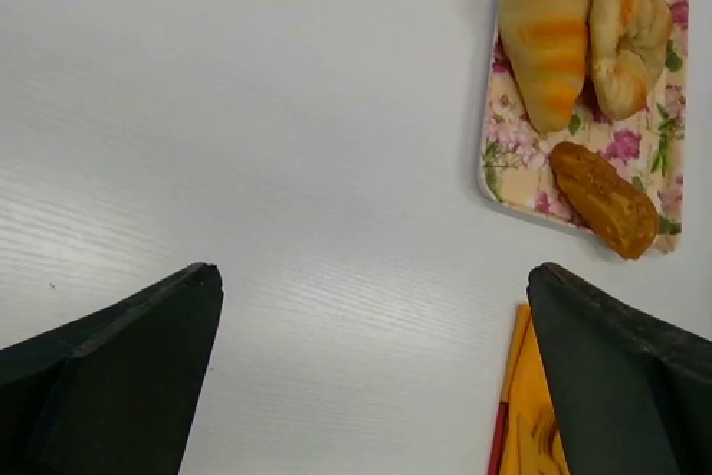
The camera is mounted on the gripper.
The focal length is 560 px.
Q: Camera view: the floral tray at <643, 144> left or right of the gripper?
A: right
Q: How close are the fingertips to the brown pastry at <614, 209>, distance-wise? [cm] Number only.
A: 31.3
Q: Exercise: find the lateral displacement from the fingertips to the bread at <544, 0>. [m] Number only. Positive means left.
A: -0.109
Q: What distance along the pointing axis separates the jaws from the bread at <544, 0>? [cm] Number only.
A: 27.6
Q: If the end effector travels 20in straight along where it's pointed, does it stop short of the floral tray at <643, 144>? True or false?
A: false
